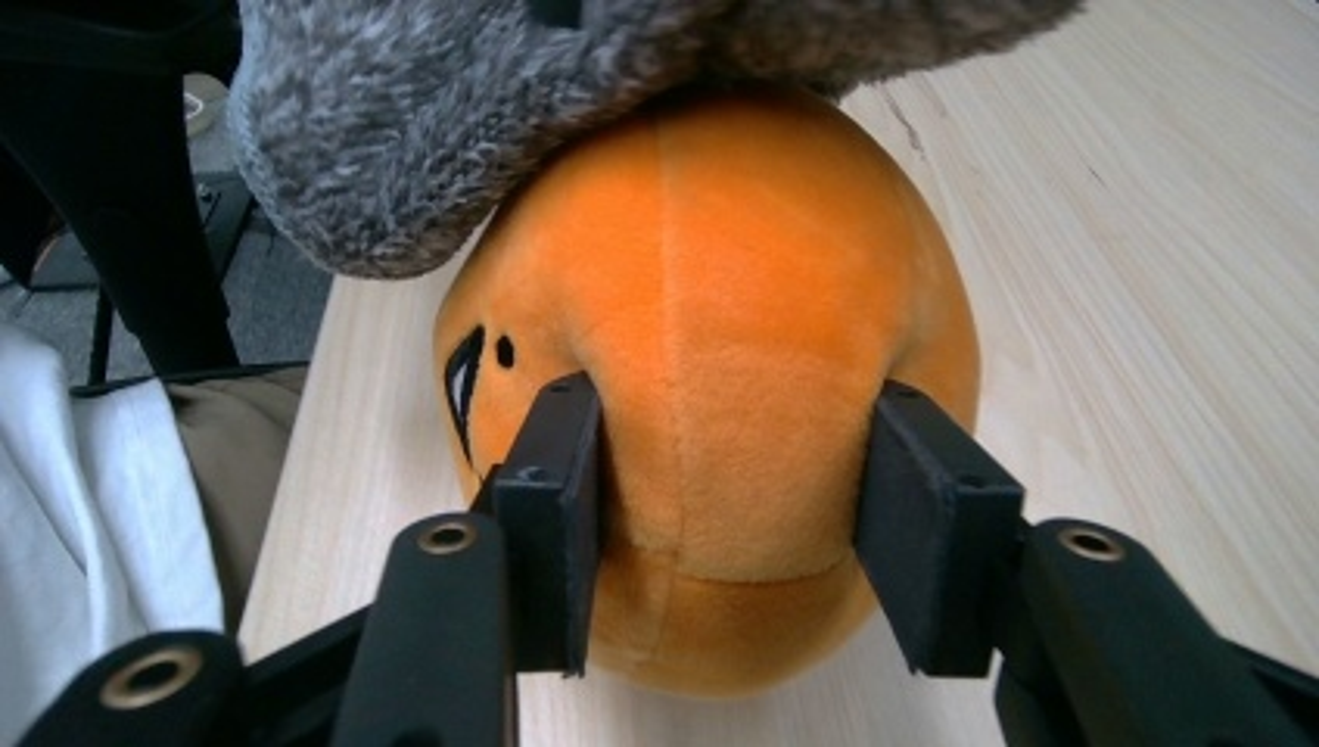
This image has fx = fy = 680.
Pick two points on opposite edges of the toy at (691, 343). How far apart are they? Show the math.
Physical size ~ 6.9 cm
Edge pixels: (551, 166), (851, 545)
Apparent size = sqrt((851 - 551)**2 + (545 - 166)**2) = 483 px
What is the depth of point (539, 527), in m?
0.070
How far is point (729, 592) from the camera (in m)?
0.089
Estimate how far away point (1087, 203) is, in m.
0.310
